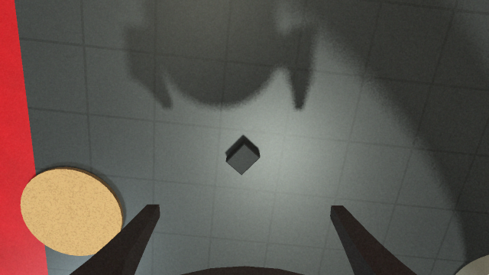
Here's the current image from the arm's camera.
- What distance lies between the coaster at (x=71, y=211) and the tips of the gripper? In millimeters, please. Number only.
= 180
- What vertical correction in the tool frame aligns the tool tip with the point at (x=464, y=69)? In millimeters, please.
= 65 up
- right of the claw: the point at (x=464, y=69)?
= Yep.
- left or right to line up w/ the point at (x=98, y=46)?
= left
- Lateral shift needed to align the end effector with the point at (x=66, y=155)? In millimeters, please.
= 145 left
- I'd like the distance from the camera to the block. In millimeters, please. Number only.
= 239
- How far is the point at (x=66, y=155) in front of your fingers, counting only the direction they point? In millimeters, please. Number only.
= 91
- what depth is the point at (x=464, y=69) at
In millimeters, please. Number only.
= 226
